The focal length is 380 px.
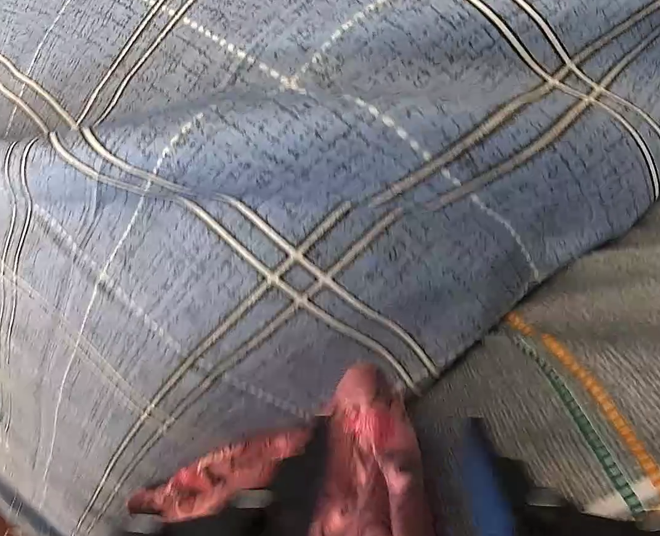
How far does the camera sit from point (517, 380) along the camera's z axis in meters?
0.15

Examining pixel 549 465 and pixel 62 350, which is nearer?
pixel 549 465

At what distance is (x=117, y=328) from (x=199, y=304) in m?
0.06

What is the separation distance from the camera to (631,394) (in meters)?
0.10

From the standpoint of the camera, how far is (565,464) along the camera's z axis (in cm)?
11.1

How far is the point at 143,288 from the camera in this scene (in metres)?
0.16

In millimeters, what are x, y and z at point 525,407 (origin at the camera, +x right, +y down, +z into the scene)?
(84, 59, 141)

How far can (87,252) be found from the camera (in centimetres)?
16.1

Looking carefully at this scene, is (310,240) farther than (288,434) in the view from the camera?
No

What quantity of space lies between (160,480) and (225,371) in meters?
0.16

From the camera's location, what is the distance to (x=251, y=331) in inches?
6.50

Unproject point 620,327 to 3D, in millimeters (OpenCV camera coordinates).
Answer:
(119, 21, 122)

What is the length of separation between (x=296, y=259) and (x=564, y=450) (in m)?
0.13

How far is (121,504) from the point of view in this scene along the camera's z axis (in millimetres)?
280

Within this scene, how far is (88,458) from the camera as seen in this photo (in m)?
0.25

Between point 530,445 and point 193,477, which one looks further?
point 193,477

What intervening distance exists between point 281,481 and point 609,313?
143mm

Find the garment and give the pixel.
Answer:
[372, 521]
